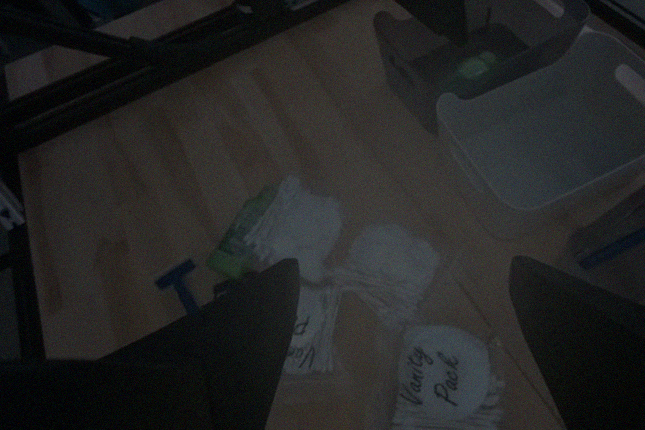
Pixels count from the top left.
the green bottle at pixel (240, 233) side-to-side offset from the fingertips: left: 0.14 m
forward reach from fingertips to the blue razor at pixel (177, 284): 0.23 m
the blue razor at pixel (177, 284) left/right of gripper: left
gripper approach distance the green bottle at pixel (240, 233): 0.24 m
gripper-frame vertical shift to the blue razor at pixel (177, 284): down: 0.14 m
